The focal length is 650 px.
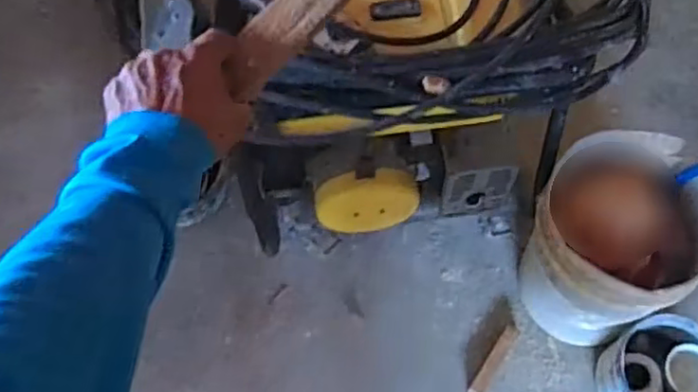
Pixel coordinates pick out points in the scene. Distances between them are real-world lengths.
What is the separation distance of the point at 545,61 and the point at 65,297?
0.679 metres

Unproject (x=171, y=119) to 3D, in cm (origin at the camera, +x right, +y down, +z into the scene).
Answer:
(-11.9, -5.4, 45.8)

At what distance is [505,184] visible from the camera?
119.2 cm

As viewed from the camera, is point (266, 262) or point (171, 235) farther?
point (266, 262)

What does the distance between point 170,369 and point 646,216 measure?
3.102ft

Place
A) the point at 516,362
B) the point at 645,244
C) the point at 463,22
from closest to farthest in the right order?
the point at 463,22, the point at 645,244, the point at 516,362

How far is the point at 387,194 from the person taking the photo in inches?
47.76

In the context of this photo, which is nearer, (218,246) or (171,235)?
(171,235)

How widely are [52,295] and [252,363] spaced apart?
1085 mm

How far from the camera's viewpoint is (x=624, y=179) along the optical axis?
3.625ft

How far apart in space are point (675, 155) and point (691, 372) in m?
0.412

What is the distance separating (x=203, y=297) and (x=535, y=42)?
898 millimetres

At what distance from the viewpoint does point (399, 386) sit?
1.379m

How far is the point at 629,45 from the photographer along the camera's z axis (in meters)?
0.876

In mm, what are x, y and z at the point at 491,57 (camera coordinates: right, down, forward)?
(188, -183, 820)

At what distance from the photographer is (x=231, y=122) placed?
0.506 meters

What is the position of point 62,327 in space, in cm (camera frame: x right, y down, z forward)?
(-13.8, 6.2, 34.8)

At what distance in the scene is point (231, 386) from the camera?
1.378m

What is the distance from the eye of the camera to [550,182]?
43.26 inches

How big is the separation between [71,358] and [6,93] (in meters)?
1.694

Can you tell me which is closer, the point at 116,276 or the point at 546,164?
the point at 116,276

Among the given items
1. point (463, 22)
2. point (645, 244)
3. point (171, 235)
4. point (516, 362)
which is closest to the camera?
point (171, 235)

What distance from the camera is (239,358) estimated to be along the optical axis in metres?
1.393
